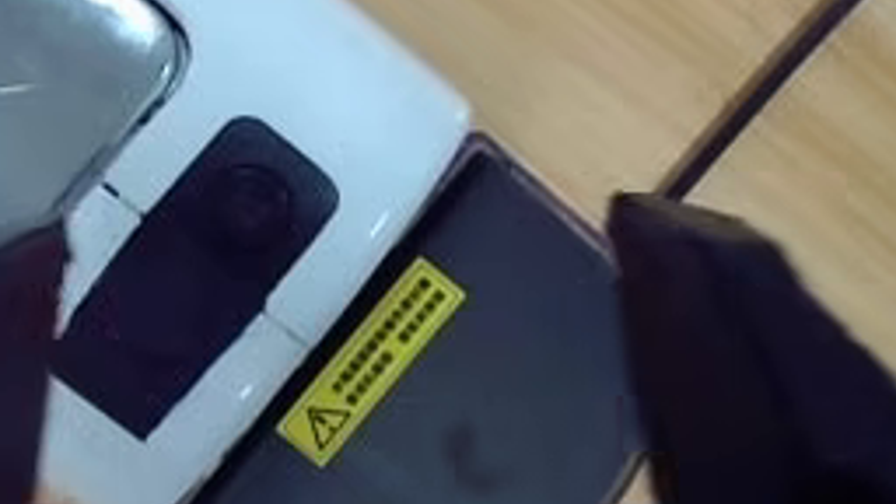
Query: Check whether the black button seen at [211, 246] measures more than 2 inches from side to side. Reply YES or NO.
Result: NO
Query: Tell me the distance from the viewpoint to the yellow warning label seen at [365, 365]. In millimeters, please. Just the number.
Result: 204
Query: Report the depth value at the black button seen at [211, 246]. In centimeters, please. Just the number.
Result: 15.1
